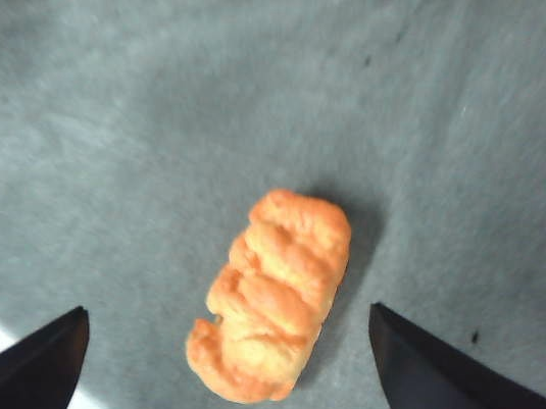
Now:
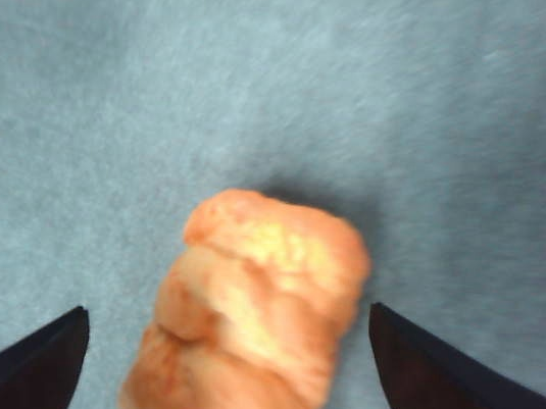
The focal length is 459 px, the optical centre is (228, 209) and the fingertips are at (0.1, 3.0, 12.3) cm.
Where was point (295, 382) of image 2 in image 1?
[300, 293]
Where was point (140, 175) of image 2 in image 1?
[233, 187]
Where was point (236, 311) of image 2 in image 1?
[269, 251]
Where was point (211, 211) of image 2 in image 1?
[265, 202]
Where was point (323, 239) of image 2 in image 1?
[322, 216]
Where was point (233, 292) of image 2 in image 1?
[267, 241]
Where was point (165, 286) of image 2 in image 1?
[237, 242]
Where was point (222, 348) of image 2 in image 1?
[262, 272]
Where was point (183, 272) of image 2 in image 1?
[245, 235]
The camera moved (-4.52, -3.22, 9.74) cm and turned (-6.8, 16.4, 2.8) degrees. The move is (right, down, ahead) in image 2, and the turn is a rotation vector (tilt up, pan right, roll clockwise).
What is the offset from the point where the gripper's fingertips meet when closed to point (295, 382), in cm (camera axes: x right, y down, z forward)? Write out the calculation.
Match in image 1: (300, 293)
Lens distortion: small
With the camera's turn undone = (300, 293) rotated by (6.8, -16.4, -2.8) degrees = (170, 237)
Parallax in y = 237 - 382 = -145 px
Pixels from centre = 237 - 209 = 28 px
Depth = (focal length · move down - pixels from centre · move ahead) / parallax = (459 · (-3.22) - 28 · 9.74) / (-145) = (-1477.98 - 272.72) / (-145) = -1750.7 / (-145) = 12.1 cm
Right of the camera = (x - centre x) · depth / focal length = (295 - 228) · 12.1 / 459 = 1.8 cm
Down from the camera = (y - centre y) · depth / focal length = (382 - 209) · 12.1 / 459 = 4.6 cm
From the fingertips = (right, down, depth) - fingertips = (1.8, 4.6, 12.1) - (0.1, 3.0, 12.3) = (1.7, 1.6, -0.2) cm
Is that point where the fingertips would close? maybe
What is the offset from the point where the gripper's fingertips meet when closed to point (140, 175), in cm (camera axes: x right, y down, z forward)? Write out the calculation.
Match in image 1: (233, 187)
Lens distortion: small
With the camera's turn undone = (233, 187) rotated by (6.8, -16.4, -2.8) degrees = (95, 133)
Parallax in x = 95 - 140 = -45 px
Pixels from centre = 95 - 228 = -133 px
Depth = (focal length · move right - pixels from centre · move ahead) / parallax = (459 · (-4.52) - (-133) · 9.74) / (-45) = (-2074.68 - (-1295.42)) / (-45) = -779.26 / (-45) = 17.3 cm
Right of the camera = (x - centre x) · depth / focal length = (140 - 228) · 17.3 / 459 = -3.3 cm
Down from the camera = (y - centre y) · depth / focal length = (175 - 209) · 17.3 / 459 = -1.3 cm
From the fingertips = (right, down, depth) - fingertips = (-3.3, -1.3, 17.3) - (0.1, 3.0, 12.3) = (-3.4, -4.3, 5.0) cm
Is that point where the fingertips would close? no
